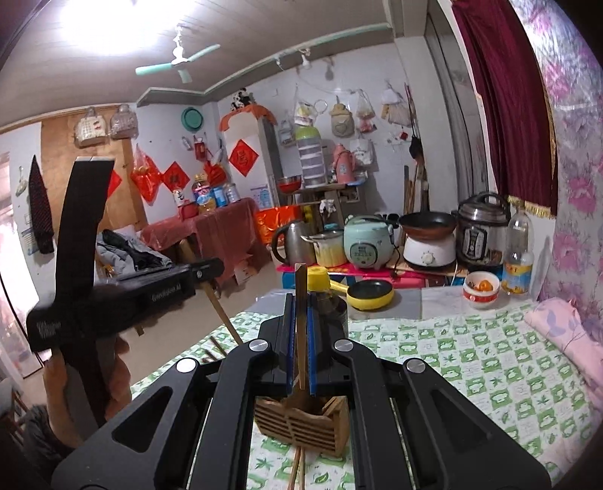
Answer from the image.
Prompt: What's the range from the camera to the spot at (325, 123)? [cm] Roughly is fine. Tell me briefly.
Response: The estimated depth of the spot at (325, 123) from the camera is 229 centimetres.

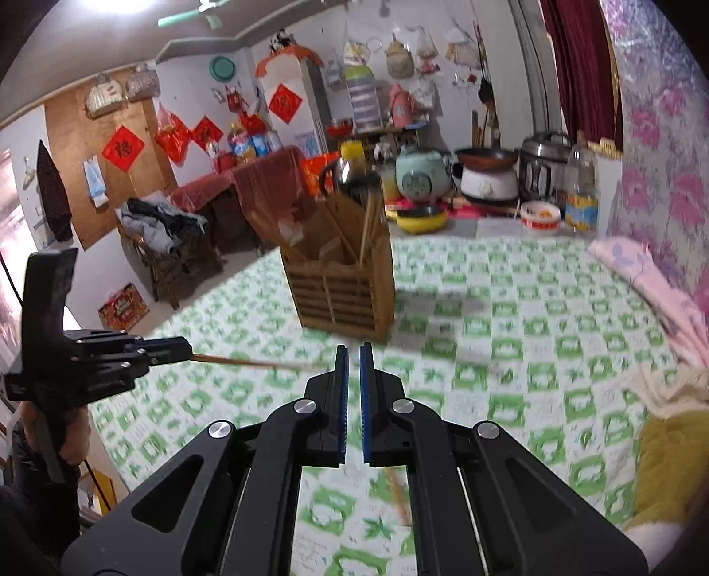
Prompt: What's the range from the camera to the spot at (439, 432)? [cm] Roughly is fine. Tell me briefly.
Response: The estimated depth of the spot at (439, 432) from the camera is 7 centimetres.

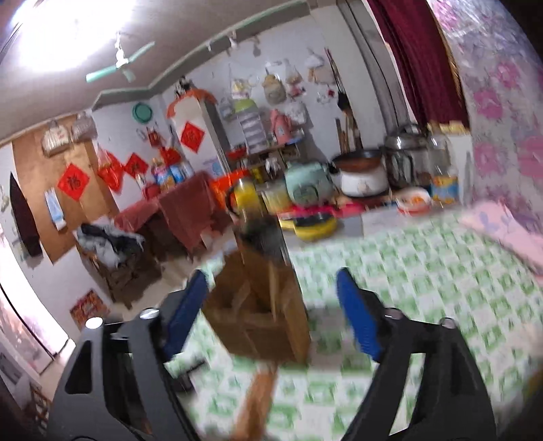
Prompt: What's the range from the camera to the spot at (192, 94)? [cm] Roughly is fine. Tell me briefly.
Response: The estimated depth of the spot at (192, 94) from the camera is 211 centimetres.

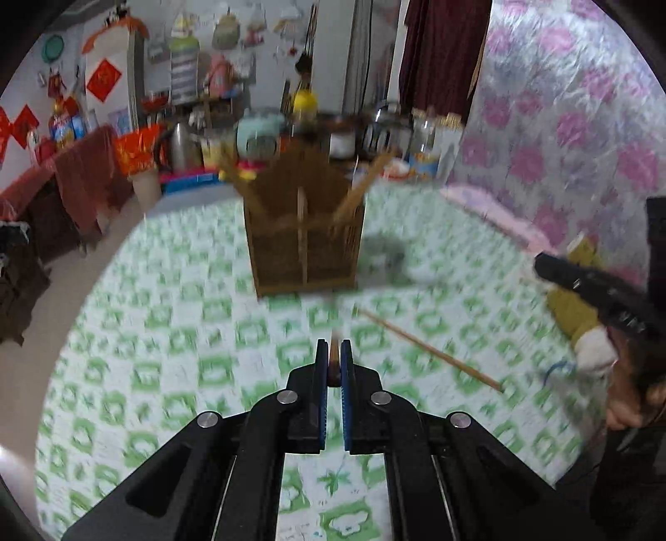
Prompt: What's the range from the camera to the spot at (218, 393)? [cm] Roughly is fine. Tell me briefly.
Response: The estimated depth of the spot at (218, 393) from the camera is 23 centimetres.

